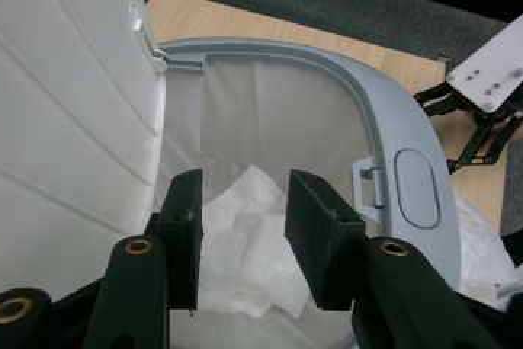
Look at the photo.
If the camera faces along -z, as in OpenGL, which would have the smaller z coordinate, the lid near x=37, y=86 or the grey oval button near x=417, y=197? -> the grey oval button
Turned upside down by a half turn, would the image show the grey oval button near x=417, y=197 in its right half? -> no
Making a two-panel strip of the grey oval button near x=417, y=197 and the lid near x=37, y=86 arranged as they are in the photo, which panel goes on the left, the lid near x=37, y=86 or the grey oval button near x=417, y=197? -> the lid
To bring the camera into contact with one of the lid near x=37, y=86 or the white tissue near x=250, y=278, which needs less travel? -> the lid
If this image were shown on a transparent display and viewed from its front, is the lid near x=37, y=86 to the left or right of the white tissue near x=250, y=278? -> left
